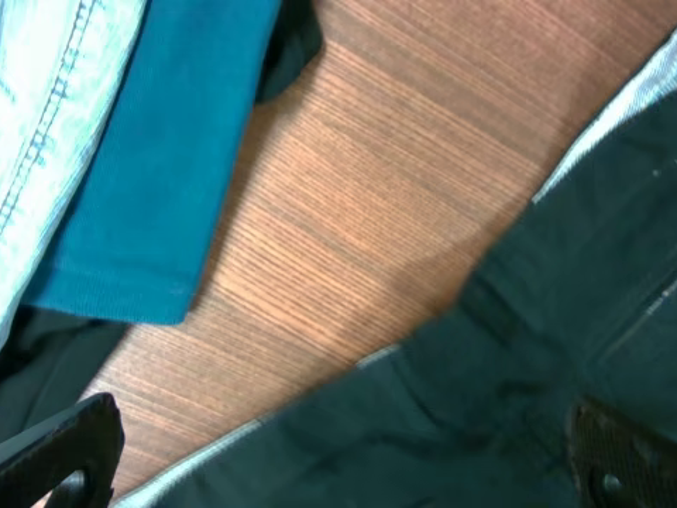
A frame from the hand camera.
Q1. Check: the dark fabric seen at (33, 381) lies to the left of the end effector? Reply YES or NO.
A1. YES

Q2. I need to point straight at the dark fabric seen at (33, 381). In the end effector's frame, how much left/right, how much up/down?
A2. 143 millimeters to the left; 71 millimeters down

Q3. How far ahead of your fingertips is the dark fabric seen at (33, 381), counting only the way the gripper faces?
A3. 90 millimeters

